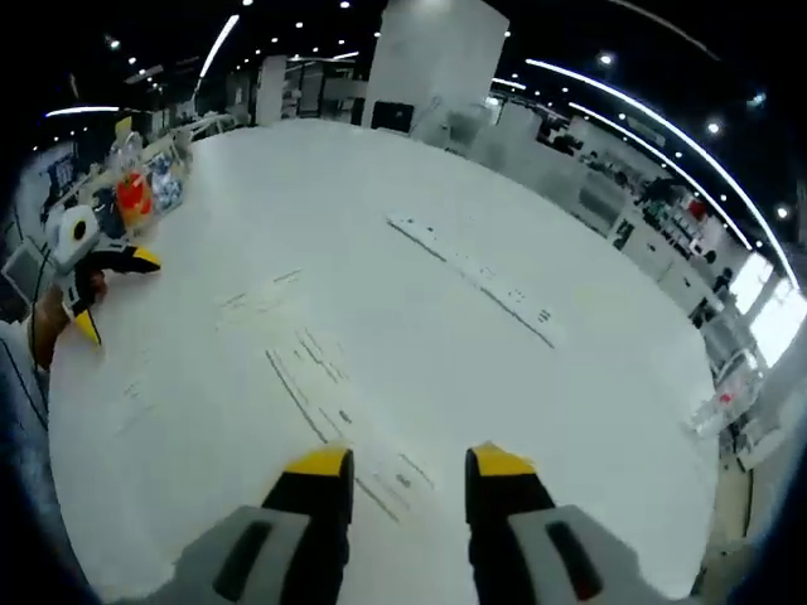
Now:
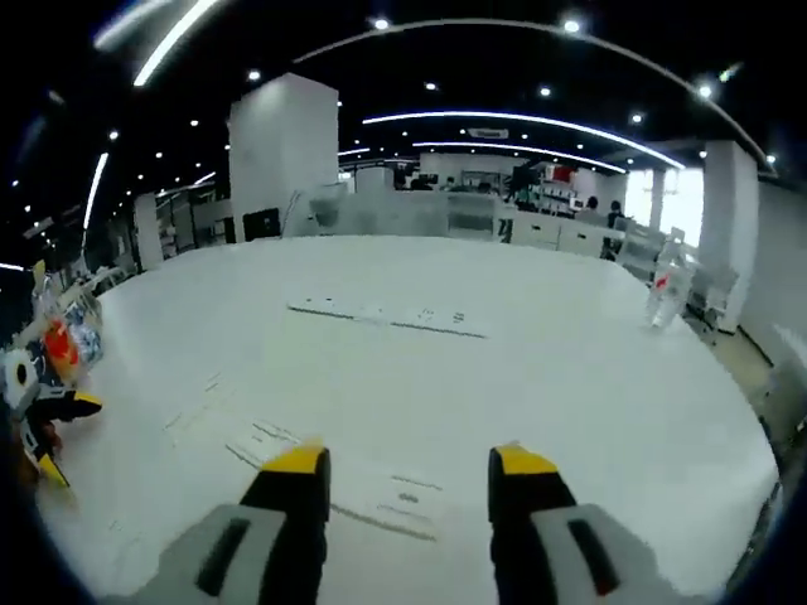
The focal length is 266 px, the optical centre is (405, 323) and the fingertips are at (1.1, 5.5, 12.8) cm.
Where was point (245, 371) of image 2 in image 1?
[317, 275]
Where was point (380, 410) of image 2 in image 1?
[428, 379]
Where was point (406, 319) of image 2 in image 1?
[497, 291]
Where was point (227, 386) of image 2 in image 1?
[296, 285]
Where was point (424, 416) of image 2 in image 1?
[462, 406]
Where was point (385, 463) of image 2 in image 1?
[403, 437]
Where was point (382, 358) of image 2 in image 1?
[455, 323]
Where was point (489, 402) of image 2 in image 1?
[525, 422]
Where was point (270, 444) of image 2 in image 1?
[311, 369]
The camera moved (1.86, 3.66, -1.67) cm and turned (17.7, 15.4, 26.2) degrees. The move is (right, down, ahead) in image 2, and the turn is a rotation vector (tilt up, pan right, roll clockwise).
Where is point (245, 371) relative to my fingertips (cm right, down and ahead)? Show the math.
In image 1: (317, 275)
Lens distortion: too large to triangulate
Estimated depth ≈ 25.4 cm
Right of the camera ≈ -17.9 cm
Down from the camera ≈ 5.3 cm
Offset = (right, down, depth) − fingertips = (-17.9, 5.3, 25.4) − (1.1, 5.5, 12.8) = (-19.0, -0.2, 12.6) cm
Between the fingers? no
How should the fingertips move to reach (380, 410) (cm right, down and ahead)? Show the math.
In image 1: (428, 379)
Lens distortion: small
Without the rotation = (428, 379) rotated by (-17.7, -15.4, -26.2) degrees = (402, 470)
Parallax in y = 470 − 410 = 60 px
Pixels from centre = 470 − 323 = 147 px
Depth = (focal length × move down − pixels from centre × move ahead) / parallax = (266 × 3.66 − 147 × (-1.67)) / 60 = (973.56 − (-245.49)) / 60 = 1219.05 / 60 = 20.3 cm
Right of the camera ≈ -2.0 cm
Down from the camera ≈ 6.9 cm
Offset = (right, down, depth) − fingertips = (-2.0, 6.9, 20.3) − (1.1, 5.5, 12.8) = (-3.1, 1.4, 7.5) cm
Between the fingers? no
